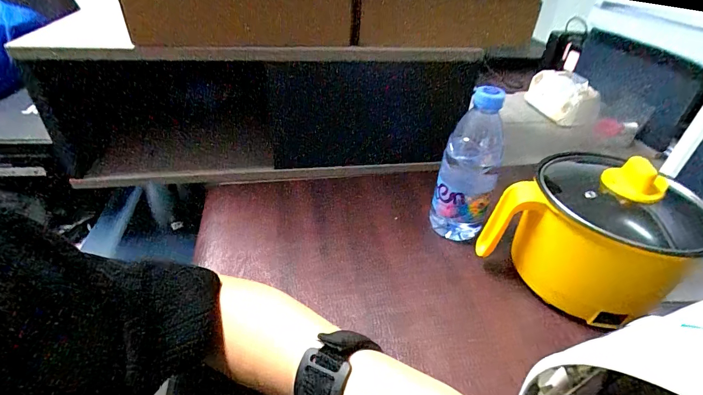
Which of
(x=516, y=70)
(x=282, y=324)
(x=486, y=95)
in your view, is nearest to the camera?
(x=282, y=324)

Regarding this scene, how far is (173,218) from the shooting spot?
0.63 m

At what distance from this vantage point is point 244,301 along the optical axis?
294 millimetres

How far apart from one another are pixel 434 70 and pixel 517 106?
1.482 feet

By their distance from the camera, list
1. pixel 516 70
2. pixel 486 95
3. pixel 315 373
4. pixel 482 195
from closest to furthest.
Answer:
pixel 315 373
pixel 486 95
pixel 482 195
pixel 516 70

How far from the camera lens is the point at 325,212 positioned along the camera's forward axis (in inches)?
25.45

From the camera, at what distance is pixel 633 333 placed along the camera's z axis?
0.21m

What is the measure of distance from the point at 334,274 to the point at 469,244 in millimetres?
326

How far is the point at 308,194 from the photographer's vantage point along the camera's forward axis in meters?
0.61

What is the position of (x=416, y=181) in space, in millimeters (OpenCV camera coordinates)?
(114, -28, 642)

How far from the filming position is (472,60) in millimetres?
545

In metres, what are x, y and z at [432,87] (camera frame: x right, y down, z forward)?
(0.128, -0.173, 0.574)

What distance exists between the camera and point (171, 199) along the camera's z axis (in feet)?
1.97

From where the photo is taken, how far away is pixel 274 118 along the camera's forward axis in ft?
1.45

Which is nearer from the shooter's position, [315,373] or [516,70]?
[315,373]

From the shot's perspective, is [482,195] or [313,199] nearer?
[482,195]

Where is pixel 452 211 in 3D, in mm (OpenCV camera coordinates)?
(129, 18, 464)

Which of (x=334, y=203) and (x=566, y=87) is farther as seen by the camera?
(x=566, y=87)

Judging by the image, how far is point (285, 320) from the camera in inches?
10.97

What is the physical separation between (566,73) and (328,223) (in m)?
0.66

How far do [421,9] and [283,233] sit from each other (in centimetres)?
45.9

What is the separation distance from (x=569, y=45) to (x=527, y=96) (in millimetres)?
221

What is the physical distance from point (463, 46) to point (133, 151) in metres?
0.49
